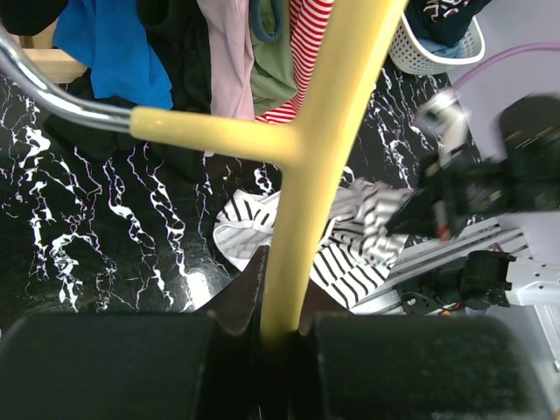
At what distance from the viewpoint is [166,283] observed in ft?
1.526

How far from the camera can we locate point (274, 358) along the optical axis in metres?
0.074

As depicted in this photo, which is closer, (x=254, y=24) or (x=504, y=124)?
(x=504, y=124)

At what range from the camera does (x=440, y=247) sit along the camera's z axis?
68.3 cm

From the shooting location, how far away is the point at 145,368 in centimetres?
3.4

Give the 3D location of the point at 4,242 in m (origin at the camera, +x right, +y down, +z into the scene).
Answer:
(-0.332, 0.036, 0.405)

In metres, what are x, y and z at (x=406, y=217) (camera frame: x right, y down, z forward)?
(0.157, 0.005, 0.427)

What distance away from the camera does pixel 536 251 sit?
77.6cm

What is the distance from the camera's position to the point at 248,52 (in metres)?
0.430

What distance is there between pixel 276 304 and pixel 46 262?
455mm

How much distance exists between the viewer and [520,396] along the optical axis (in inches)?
1.15

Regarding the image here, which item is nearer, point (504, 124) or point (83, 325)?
point (83, 325)

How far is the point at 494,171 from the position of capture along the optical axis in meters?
0.340

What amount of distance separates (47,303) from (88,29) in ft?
1.136

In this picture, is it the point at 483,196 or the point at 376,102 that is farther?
the point at 376,102

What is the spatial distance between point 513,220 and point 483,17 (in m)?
0.468

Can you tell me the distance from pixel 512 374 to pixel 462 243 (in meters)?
0.772
